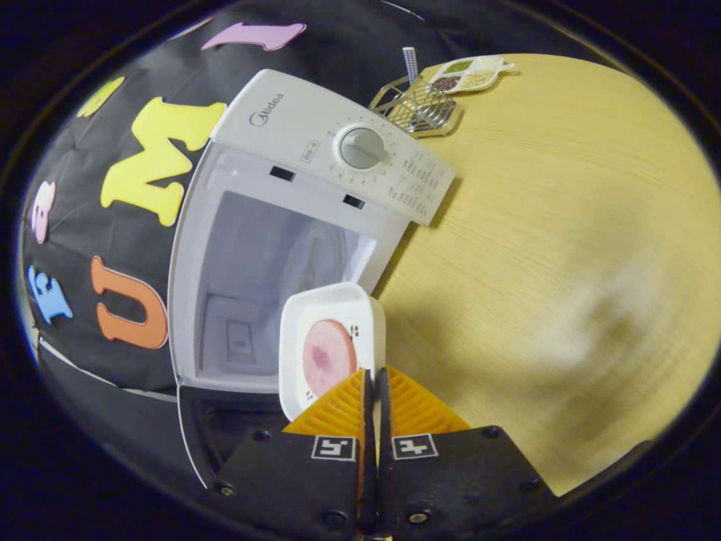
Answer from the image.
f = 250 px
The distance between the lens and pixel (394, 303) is 0.295m.
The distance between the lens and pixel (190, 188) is 0.158m.
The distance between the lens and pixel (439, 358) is 0.220m.
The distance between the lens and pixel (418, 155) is 0.203m.
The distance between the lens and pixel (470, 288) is 0.214m.
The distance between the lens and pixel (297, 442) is 0.059m.
